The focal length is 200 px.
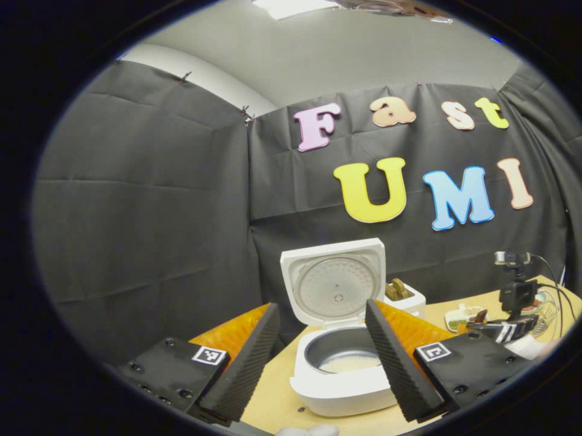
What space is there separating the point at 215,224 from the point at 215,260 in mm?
202

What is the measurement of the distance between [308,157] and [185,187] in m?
0.675

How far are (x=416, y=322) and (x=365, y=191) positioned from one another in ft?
2.885

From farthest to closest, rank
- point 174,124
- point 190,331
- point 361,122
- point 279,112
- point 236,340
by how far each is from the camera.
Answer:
point 279,112
point 361,122
point 174,124
point 190,331
point 236,340

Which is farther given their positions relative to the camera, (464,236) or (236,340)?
(464,236)

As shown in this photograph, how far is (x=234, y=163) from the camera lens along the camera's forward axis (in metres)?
1.112

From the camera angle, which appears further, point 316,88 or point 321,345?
point 316,88

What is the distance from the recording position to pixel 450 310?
19.60 inches

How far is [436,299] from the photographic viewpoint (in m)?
0.691

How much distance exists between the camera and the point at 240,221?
3.549 ft

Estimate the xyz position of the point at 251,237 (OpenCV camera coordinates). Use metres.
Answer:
(-0.238, 0.131, 1.129)

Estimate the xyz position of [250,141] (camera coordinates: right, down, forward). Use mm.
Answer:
(-298, -605, 1244)

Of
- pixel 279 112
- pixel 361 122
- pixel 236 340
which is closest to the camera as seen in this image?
pixel 236 340

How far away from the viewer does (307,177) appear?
1.031 m

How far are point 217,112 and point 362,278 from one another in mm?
1264

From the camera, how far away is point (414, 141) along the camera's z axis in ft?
2.564

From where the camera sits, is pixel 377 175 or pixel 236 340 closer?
pixel 236 340

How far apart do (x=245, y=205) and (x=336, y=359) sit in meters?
0.994

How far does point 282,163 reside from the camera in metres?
1.107

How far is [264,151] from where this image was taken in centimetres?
117.7

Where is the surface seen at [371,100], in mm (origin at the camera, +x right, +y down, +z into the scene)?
(464, -831, 909)

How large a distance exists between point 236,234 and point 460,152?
51.75 inches

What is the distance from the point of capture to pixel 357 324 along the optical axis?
0.462 metres
